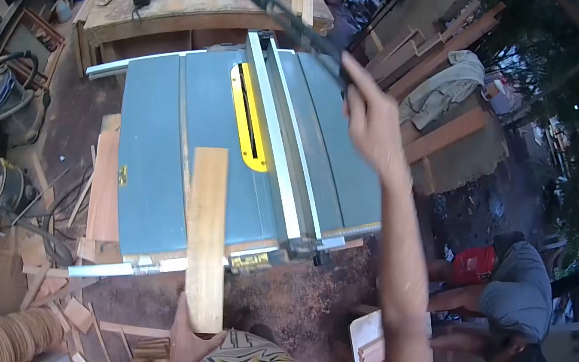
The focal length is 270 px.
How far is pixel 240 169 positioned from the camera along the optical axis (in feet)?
1.987

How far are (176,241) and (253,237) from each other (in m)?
0.168

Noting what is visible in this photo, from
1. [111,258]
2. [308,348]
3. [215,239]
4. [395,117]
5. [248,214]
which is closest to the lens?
[395,117]

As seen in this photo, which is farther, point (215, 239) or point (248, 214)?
point (248, 214)

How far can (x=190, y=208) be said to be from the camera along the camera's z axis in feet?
1.720

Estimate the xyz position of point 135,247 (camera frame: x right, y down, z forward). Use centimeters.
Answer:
(-32.7, 14.1, 48.8)

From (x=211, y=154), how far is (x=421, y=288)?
0.488 meters

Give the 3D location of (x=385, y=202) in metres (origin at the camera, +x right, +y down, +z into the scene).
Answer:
(0.130, 0.027, 0.341)

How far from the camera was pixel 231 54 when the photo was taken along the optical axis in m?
0.714

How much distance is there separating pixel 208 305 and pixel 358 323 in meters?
0.796

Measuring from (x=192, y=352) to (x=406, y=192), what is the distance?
0.448 metres

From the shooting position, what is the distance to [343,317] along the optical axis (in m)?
1.416

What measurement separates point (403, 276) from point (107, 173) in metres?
0.868

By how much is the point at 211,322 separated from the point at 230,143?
0.404 m

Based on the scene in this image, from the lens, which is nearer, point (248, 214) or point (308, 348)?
point (248, 214)

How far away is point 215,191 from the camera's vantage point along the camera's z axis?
545mm

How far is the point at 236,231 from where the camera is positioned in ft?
1.823

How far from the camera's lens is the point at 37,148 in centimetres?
116.5

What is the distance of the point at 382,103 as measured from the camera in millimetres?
304

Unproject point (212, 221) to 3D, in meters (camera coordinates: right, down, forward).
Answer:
(-0.156, 0.081, 0.520)

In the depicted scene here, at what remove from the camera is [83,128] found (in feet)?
4.120

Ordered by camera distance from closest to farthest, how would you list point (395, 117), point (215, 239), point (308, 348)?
point (395, 117), point (215, 239), point (308, 348)

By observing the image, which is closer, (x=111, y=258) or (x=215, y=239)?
(x=215, y=239)
